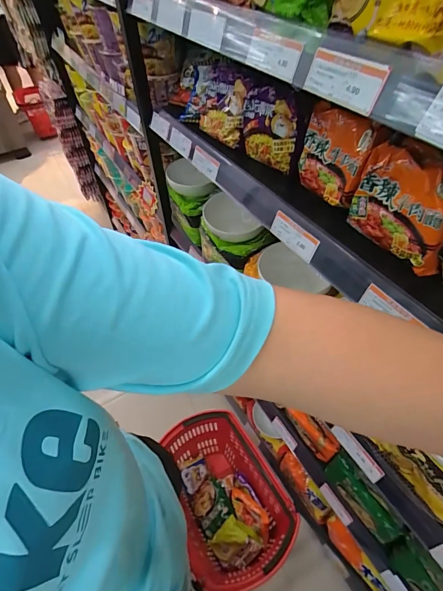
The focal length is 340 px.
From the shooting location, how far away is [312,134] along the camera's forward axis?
20.81 inches

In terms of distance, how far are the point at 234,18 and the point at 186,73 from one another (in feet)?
1.39

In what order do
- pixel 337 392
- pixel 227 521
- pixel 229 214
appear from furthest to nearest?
pixel 227 521 → pixel 229 214 → pixel 337 392

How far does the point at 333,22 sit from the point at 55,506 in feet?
1.53

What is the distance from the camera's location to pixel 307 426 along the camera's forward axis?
34.35 inches

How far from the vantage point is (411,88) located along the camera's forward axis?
30.4cm

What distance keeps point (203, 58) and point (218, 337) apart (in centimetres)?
80.8

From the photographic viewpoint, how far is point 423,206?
15.41 inches

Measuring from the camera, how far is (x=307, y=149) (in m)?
0.54

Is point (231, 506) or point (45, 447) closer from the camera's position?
point (45, 447)

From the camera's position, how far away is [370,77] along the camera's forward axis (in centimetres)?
31.7

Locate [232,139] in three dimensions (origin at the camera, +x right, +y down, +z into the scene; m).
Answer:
(0.022, -0.311, 0.683)

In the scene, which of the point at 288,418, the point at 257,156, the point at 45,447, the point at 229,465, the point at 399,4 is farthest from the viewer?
the point at 229,465

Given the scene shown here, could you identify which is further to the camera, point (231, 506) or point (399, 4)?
point (231, 506)

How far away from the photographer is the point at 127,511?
0.29 meters

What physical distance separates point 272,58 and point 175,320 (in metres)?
0.37

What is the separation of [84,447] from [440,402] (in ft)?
0.72

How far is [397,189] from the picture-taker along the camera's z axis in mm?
423

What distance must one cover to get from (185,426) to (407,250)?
94.1 cm

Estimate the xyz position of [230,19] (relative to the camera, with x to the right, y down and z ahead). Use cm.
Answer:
(1.3, -37.8, 47.0)

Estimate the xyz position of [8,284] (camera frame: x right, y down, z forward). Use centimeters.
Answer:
(-9.8, -0.5, 15.8)

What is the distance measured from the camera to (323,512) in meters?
1.06

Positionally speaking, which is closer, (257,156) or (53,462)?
(53,462)
